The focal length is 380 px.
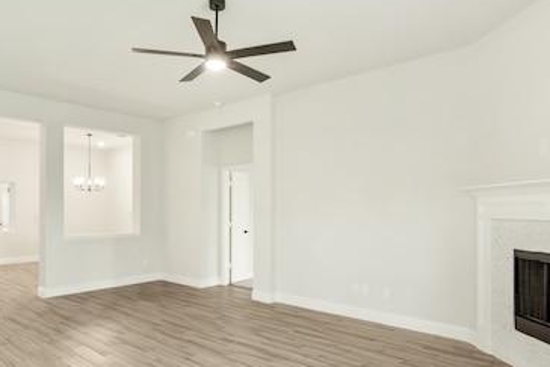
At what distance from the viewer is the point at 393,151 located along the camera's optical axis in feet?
16.0

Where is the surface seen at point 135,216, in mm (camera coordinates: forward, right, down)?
(7207, -2765, 665)

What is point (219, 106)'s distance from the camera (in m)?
6.55

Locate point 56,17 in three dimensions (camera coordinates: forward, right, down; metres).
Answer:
(3.38, -1.99, -1.50)

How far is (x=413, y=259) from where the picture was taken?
15.3ft

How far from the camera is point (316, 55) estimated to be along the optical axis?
14.6ft

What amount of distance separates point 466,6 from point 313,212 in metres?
2.94

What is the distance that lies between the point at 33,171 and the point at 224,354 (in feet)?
29.4

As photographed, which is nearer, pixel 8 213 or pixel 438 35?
pixel 438 35

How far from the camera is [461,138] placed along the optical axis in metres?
4.47

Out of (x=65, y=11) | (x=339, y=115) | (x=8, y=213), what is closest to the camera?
(x=65, y=11)

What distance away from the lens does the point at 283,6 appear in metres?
3.39

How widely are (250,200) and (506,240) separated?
485cm

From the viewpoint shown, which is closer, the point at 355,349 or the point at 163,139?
the point at 355,349

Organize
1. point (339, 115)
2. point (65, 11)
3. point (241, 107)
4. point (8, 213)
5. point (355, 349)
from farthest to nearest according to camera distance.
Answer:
point (8, 213) > point (241, 107) > point (339, 115) > point (355, 349) > point (65, 11)

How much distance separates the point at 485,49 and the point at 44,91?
571cm

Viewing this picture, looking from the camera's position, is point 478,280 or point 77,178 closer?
point 478,280

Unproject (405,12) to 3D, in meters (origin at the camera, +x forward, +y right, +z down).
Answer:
(3.62, 1.12, -1.49)

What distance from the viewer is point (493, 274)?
3.94 meters

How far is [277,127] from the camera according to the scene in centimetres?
598

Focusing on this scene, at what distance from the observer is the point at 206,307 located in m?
5.40

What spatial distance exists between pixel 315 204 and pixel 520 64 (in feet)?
9.03

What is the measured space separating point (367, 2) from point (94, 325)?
4.51m
